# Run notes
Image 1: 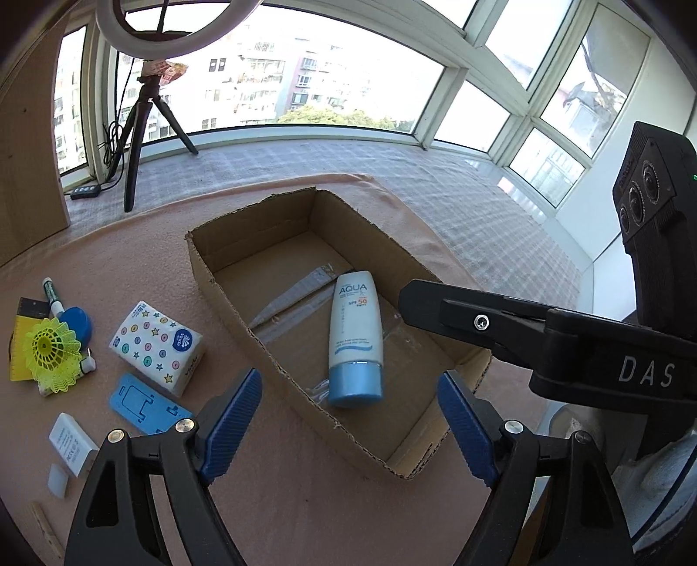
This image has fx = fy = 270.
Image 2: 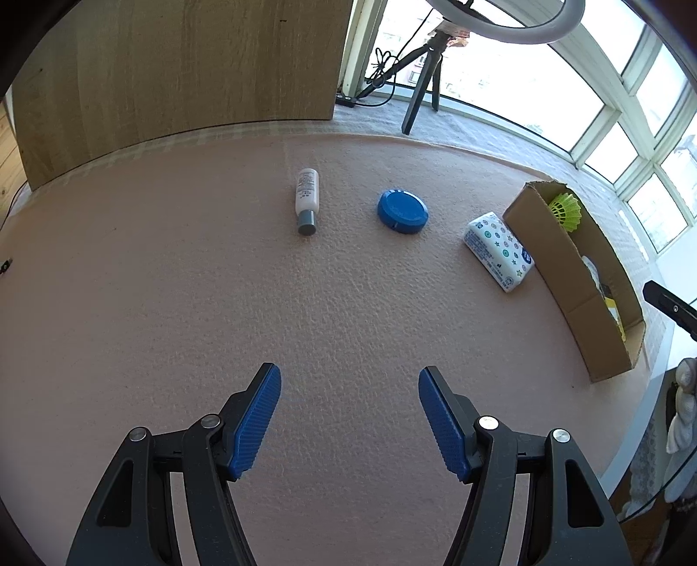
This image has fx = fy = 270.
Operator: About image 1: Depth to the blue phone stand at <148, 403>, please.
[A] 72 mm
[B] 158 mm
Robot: [B]
